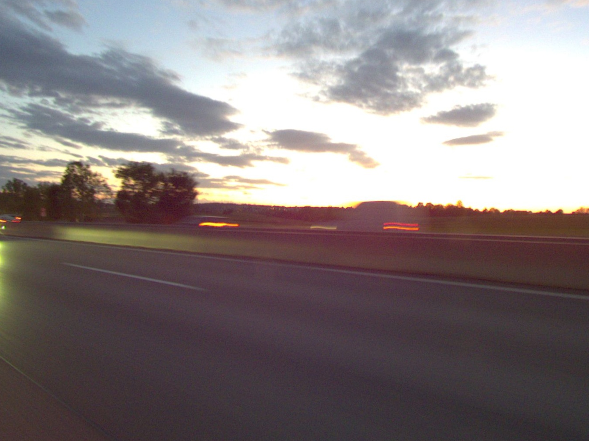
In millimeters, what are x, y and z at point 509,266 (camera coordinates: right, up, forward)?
(4319, -890, 8696)

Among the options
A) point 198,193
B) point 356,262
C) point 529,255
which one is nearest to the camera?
point 529,255

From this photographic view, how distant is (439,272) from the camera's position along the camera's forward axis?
9480mm

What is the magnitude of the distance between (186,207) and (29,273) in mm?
45996

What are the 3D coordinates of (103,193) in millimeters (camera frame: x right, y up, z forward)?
(-32103, 4457, 73343)

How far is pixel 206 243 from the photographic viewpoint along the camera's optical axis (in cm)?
1537

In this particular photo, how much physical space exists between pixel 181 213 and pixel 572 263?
52539 millimetres

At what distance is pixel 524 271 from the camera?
27.8 feet

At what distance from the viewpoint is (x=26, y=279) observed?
9963 millimetres

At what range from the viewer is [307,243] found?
12.3 m

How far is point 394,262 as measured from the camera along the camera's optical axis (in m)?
10.3

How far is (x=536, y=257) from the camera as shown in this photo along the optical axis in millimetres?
8392

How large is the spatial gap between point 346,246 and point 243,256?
3.87m

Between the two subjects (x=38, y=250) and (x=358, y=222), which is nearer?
(x=38, y=250)

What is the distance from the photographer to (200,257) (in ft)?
47.1

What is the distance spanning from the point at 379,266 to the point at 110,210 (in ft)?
245

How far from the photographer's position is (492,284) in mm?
8424

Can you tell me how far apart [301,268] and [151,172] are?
2249 inches

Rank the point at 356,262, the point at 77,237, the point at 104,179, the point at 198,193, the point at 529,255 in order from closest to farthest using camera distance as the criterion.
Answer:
the point at 529,255 → the point at 356,262 → the point at 77,237 → the point at 198,193 → the point at 104,179

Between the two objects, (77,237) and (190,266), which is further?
(77,237)

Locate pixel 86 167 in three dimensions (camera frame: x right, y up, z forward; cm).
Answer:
(-3697, 920, 7730)

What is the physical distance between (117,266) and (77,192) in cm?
7614

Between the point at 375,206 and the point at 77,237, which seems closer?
the point at 77,237
